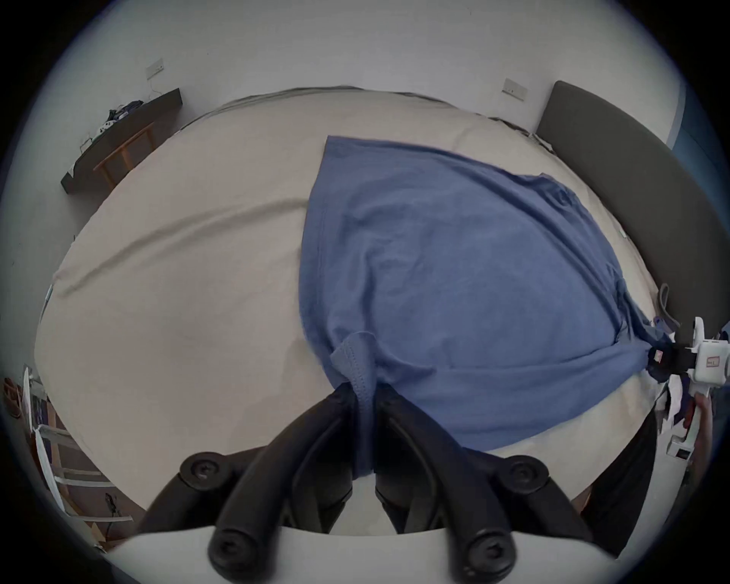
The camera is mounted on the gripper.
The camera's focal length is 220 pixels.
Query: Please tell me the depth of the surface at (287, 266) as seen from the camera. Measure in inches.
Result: Approximately 7.5 in.
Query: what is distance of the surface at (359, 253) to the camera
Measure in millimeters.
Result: Approximately 199 mm.
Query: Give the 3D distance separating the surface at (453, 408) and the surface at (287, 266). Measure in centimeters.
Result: Approximately 18.6 cm.
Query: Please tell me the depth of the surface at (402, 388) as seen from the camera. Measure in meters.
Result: Approximately 0.146 m.
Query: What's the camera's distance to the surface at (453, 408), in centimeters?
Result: Approximately 14.2 cm.
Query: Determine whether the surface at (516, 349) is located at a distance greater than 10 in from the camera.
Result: No.
